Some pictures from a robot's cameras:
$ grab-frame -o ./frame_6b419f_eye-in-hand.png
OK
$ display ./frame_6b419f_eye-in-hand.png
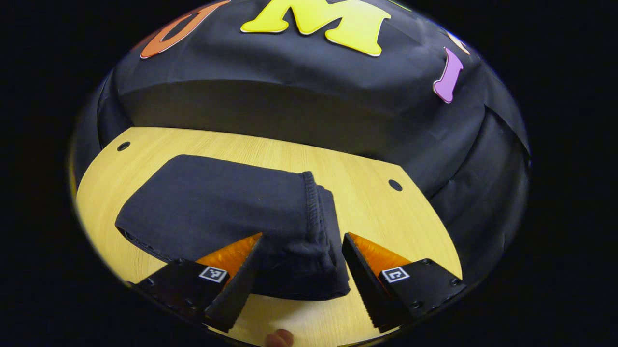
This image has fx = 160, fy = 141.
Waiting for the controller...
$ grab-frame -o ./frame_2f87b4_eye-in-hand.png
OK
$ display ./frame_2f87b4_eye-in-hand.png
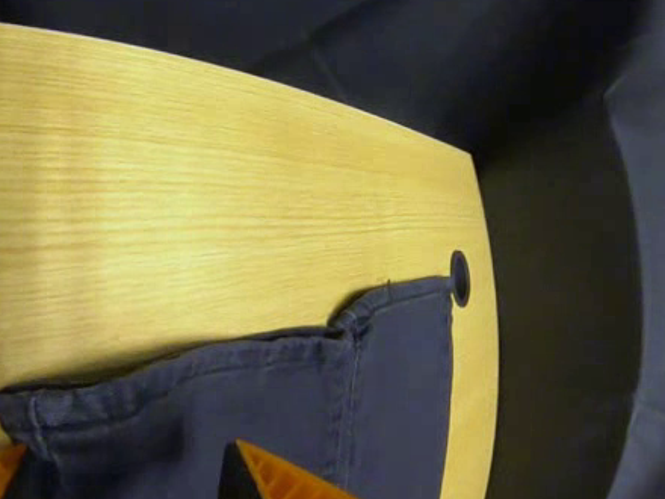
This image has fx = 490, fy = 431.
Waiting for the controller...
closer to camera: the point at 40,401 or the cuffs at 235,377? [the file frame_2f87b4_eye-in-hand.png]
point at 40,401

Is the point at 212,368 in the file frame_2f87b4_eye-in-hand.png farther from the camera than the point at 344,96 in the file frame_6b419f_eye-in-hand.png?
Nope

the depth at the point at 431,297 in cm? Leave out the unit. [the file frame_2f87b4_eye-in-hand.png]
36.9

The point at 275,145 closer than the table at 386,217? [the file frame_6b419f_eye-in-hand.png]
Nope

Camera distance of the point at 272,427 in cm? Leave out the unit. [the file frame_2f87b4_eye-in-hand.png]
20.9

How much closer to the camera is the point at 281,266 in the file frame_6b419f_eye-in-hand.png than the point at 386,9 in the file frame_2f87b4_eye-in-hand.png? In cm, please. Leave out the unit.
38.6

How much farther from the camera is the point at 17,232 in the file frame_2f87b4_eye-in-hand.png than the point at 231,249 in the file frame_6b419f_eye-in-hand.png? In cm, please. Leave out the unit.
2.9

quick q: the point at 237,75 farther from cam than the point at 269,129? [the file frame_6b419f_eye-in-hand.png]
Nope

